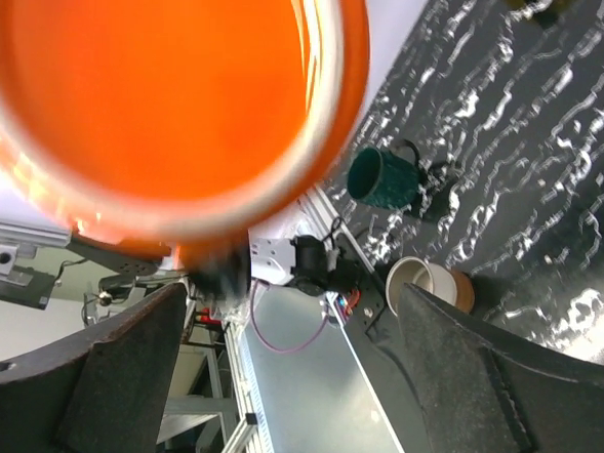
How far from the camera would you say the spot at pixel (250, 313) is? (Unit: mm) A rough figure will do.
1080

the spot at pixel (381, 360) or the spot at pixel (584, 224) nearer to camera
spot at pixel (584, 224)

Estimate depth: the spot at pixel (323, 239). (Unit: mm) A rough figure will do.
831

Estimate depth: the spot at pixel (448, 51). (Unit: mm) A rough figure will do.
644

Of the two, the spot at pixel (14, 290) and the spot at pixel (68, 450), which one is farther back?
spot at pixel (14, 290)

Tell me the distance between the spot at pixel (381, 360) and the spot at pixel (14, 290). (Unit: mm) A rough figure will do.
695

